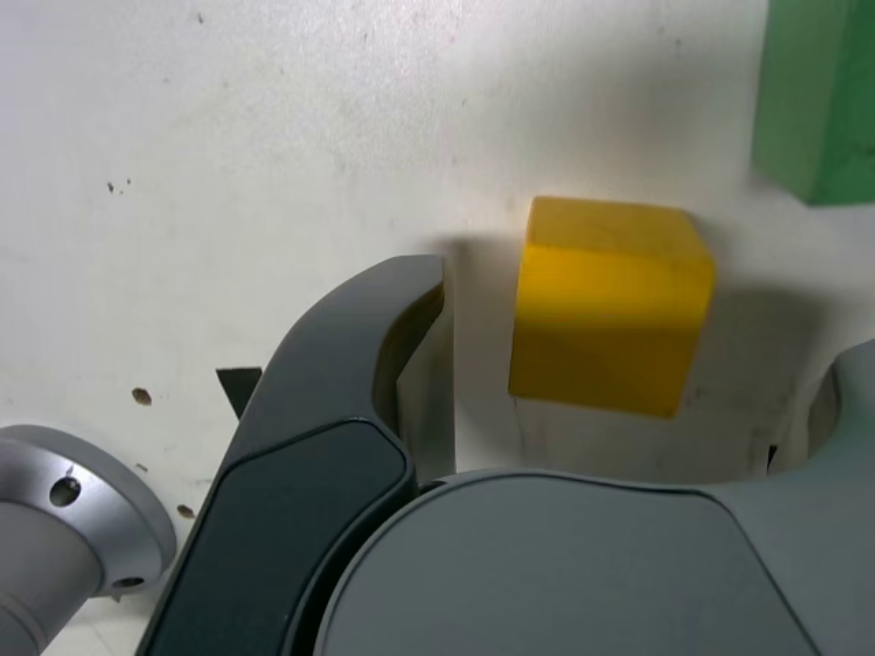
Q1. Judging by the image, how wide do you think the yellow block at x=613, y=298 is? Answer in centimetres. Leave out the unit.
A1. 4.0

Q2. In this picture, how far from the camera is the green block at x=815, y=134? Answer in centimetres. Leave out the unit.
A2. 9.6

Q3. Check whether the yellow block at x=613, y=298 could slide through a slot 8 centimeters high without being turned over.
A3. yes

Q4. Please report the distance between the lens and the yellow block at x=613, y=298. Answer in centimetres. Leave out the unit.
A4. 11.5

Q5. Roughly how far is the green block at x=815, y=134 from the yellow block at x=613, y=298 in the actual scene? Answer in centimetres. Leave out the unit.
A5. 4.6

